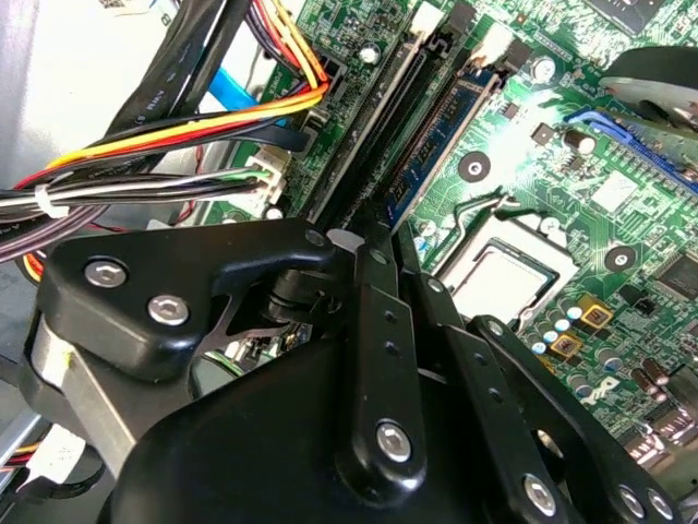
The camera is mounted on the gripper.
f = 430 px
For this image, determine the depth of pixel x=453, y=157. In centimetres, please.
The camera is 15.9 cm from pixel x=453, y=157.
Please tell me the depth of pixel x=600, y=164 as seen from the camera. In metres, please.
Pixel x=600, y=164 sits about 0.159 m away.
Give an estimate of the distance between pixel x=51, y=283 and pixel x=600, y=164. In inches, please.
Somewhere around 6.8 in.
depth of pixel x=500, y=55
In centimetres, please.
About 12.7 cm from the camera.
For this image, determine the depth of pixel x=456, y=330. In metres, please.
Its depth is about 0.105 m.
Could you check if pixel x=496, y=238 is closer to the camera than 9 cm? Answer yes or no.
No
